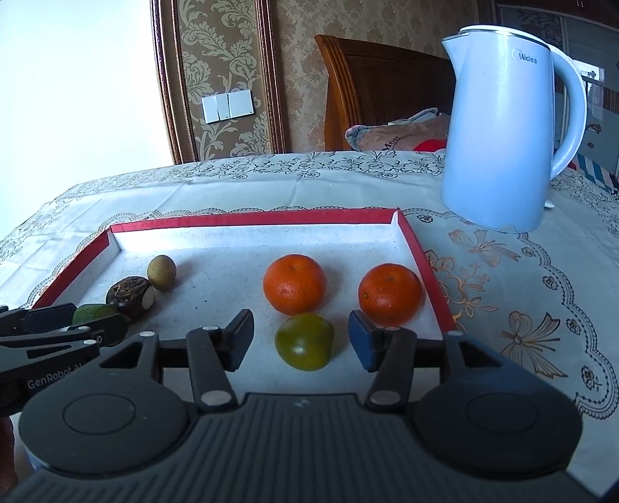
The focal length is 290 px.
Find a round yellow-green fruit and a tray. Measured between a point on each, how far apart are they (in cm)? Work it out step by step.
Round yellow-green fruit: at (306, 337), depth ≈ 14.7 cm
Tray: at (222, 255), depth ≈ 26.6 cm
Gap across the image ≈ 8.6 cm
Depth gap = 26.6 − 14.7 = 11.9 cm
Straight-line distance = √(gap across the image² + depth gap²) = √(8.6² + 11.9²) = 14.7 cm
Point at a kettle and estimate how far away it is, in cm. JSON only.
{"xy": [501, 159], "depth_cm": 24.4}
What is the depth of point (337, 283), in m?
0.222
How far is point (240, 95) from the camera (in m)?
0.858
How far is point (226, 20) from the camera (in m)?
0.710
